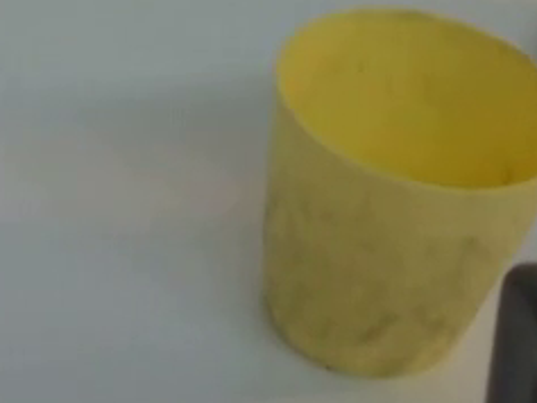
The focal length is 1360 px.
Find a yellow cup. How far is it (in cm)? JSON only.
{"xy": [415, 184], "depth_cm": 33.7}
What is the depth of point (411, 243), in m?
0.35
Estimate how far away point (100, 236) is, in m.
0.44
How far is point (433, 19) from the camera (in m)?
0.39
